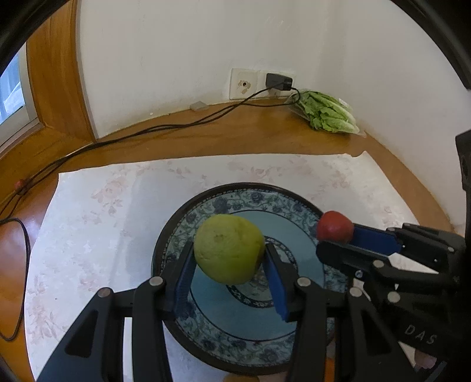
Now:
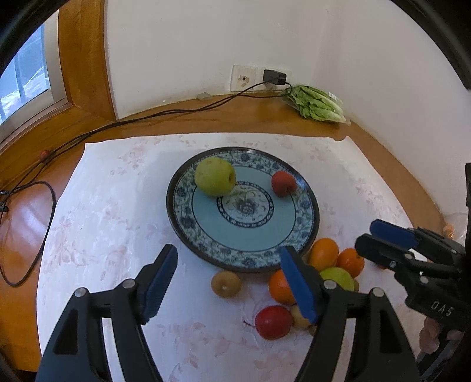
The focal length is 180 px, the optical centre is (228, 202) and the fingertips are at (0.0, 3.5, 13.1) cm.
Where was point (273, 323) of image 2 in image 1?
out of view
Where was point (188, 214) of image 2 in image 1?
[185, 296]
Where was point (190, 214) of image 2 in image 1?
[187, 297]
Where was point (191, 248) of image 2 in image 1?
[192, 350]
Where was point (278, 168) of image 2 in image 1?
[301, 211]
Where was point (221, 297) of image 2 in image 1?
out of view
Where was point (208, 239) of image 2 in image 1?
[215, 330]
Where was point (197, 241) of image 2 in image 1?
[201, 337]
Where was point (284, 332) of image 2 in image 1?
out of view
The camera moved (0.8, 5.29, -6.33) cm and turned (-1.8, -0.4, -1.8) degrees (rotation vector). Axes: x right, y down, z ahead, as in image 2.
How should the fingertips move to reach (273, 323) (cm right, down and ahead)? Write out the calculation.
Match in image 1: out of view, so can't triangulate
Depth by eye: about 11.1 cm
Right of the camera: about 3.4 cm
Down from the camera: about 9.2 cm
From the fingertips = (right, down, depth) - fingertips = (3.4, 9.2, 11.1) - (0.0, 3.5, 13.1) = (3.4, 5.7, -2.0) cm
Between the fingers? no
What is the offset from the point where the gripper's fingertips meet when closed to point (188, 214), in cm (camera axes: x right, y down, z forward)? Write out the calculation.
Match in image 1: (185, 296)
Lens distortion: too large to triangulate
Depth by eye: about 18.5 cm
Right of the camera = (x - centre x) * depth / focal length = (188 - 228) * 18.5 / 180 = -4.1 cm
Down from the camera = (y - centre y) * depth / focal length = (214 - 202) * 18.5 / 180 = 1.2 cm
From the fingertips = (right, down, depth) - fingertips = (-4.1, 1.2, 18.5) - (0.0, 3.5, 13.1) = (-4.1, -2.3, 5.4) cm
Between the fingers? no
